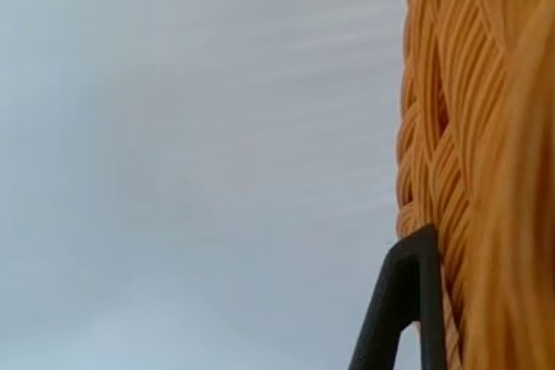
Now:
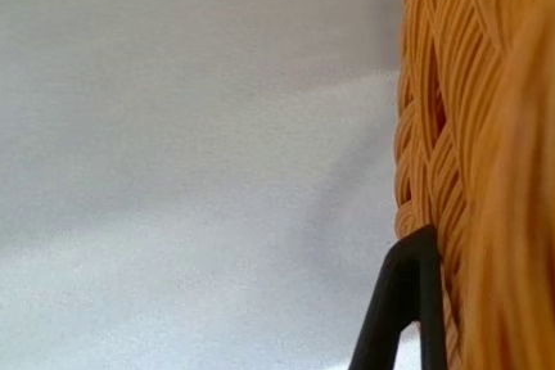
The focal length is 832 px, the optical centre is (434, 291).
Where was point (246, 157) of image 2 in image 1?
[389, 68]
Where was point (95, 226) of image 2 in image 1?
[266, 124]
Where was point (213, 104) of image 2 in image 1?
[369, 11]
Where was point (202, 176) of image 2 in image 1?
[354, 82]
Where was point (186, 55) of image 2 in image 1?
out of view
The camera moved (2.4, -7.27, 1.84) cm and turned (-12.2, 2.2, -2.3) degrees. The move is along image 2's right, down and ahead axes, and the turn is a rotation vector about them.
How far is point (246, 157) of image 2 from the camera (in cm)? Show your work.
Same point in image 1: (389, 68)
Lens distortion: small
Without the rotation = (389, 68) rotated by (12.2, -2.2, 2.3) degrees = (365, -140)
Shift in y = -140 - 157 = -297 px
Pixels from centre = -140 - 291 = -431 px
Depth = (focal length * move down - pixels from centre * move ahead) / shift = (832 * (-7.27) - (-431) * 1.84) / (-297) = (-6048.64 - (-793.04)) / (-297) = -5255.6 / (-297) = 17.7 cm
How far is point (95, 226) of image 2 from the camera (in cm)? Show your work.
Same point in image 1: (266, 124)
Lens distortion: small
Without the rotation = (266, 124) rotated by (12.2, -2.2, 2.3) degrees = (230, -82)
Shift in y = -82 - 226 = -308 px
Pixels from centre = -82 - 291 = -373 px
Depth = (focal length * move down - pixels from centre * move ahead) / shift = (832 * (-7.27) - (-373) * 1.84) / (-308) = (-6048.64 - (-686.32)) / (-308) = -5362.32 / (-308) = 17.4 cm
